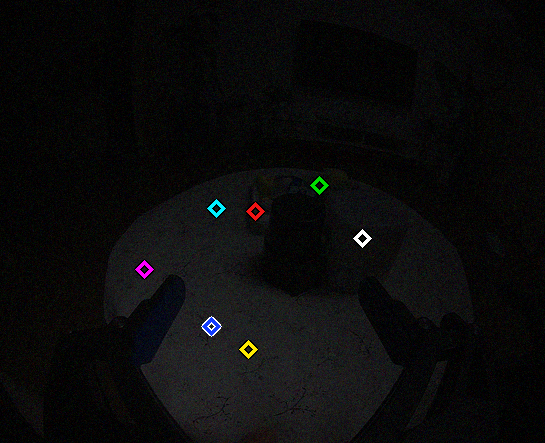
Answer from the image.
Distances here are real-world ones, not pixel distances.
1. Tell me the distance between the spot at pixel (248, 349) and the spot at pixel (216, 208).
30.2 centimetres
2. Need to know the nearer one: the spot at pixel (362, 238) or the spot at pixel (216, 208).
the spot at pixel (362, 238)
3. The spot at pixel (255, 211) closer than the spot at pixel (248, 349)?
no
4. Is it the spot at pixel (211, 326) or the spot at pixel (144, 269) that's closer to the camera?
the spot at pixel (211, 326)
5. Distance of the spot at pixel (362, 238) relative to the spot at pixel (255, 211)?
21.6 centimetres
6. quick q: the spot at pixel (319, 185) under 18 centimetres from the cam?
no
